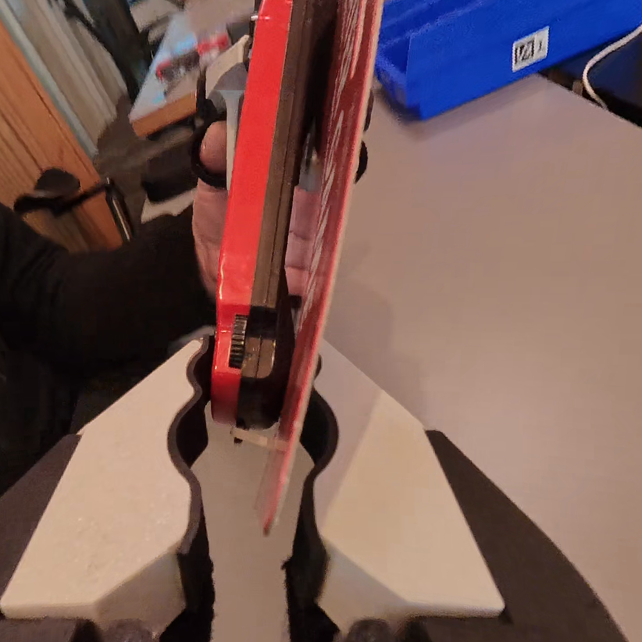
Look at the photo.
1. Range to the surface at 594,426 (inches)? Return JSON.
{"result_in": 12.1}
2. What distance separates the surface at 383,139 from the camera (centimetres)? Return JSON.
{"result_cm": 69.1}
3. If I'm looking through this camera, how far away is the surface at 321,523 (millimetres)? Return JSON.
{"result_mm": 71}
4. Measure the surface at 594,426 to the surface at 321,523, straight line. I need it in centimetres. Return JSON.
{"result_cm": 28.9}
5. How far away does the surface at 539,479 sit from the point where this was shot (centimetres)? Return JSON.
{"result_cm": 29.0}
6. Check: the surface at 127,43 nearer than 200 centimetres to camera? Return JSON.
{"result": false}
